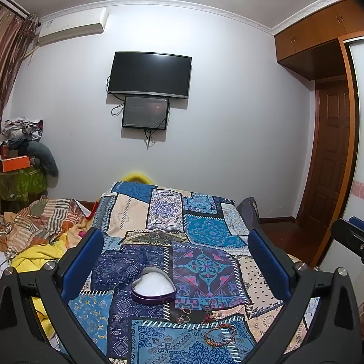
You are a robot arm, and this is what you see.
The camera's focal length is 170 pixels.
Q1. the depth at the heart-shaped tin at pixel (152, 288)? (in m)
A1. 0.330

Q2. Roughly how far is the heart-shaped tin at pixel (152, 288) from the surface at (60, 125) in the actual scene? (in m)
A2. 1.718

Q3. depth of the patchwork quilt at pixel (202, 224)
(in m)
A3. 0.819

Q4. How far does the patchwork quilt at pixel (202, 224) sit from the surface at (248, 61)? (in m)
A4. 1.753

